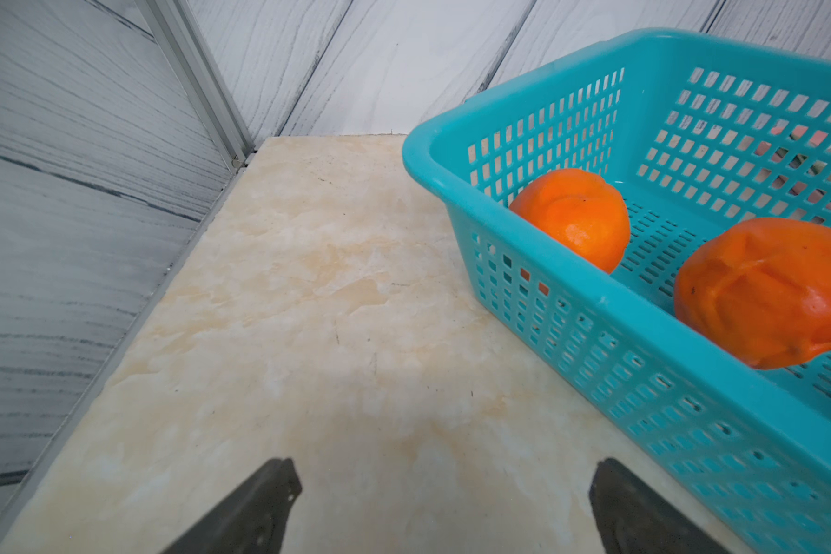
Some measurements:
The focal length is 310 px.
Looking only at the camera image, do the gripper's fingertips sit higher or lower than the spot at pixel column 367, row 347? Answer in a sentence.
In the camera image, the gripper's fingertips appear lower than the spot at pixel column 367, row 347.

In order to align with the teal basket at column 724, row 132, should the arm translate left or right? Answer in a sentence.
With respect to the fingers, the teal basket at column 724, row 132 is located on the right.

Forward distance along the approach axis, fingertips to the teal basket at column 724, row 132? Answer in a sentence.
Along the gripper's pointing direction, the teal basket at column 724, row 132 lies ahead of the fingertips by 190 millimeters.

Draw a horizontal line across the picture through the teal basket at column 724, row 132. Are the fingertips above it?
No.

